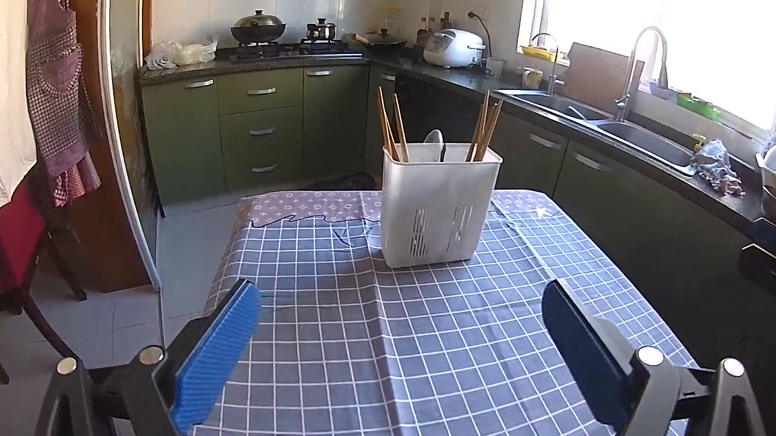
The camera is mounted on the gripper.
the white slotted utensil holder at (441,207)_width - 140 mm
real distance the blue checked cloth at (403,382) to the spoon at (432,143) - 288 mm
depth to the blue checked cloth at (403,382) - 301 mm
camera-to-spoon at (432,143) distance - 443 mm
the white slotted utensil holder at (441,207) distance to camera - 423 mm
